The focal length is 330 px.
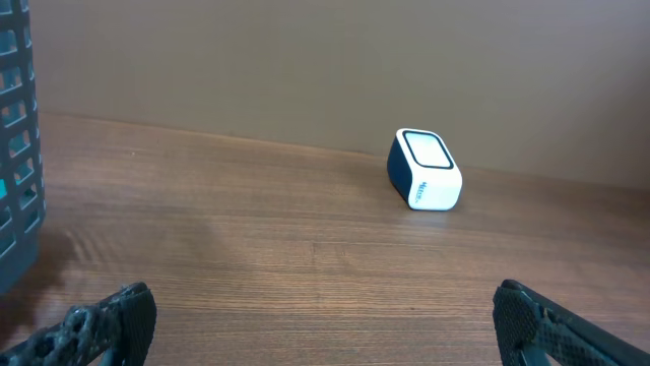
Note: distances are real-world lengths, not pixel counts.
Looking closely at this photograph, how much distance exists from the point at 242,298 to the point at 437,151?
376mm

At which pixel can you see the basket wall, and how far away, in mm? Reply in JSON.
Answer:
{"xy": [15, 153], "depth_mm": 252}

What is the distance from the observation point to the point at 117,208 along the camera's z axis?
380 mm

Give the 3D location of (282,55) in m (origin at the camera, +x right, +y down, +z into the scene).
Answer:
(-0.073, -0.217, 0.555)

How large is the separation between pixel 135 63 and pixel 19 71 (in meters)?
0.331

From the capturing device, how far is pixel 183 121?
1.944ft

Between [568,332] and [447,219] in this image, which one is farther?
[447,219]

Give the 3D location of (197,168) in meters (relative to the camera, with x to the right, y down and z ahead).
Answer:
(-0.192, -0.024, 0.493)

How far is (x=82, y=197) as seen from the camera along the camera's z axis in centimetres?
38.6

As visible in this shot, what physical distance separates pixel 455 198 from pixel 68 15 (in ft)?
2.132

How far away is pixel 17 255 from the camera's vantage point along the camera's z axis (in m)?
0.264

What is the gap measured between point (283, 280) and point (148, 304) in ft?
0.835

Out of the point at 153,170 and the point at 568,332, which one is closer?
the point at 568,332

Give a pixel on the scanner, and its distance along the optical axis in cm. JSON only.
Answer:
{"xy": [425, 169], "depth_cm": 49.3}

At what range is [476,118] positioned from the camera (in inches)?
26.03

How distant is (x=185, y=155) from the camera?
51.9cm

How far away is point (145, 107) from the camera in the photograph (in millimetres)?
572

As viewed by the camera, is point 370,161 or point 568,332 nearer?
point 568,332

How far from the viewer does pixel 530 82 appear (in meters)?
0.636
